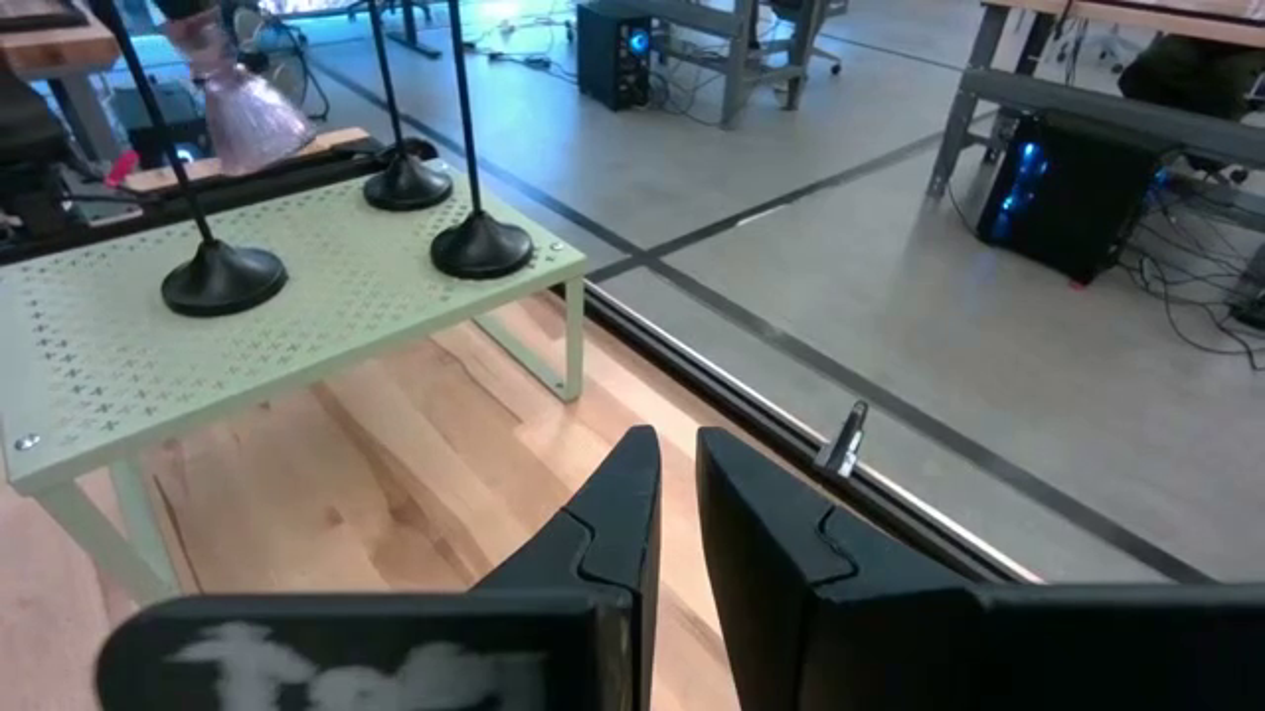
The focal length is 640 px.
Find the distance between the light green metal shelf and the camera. roughly 33.2 centimetres
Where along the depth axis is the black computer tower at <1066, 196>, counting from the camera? roughly 226.1 centimetres
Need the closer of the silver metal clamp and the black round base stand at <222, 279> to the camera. the black round base stand
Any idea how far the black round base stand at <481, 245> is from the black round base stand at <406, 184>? roughly 11.6 centimetres
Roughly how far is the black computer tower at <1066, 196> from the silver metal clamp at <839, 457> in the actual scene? roughly 238.3 centimetres
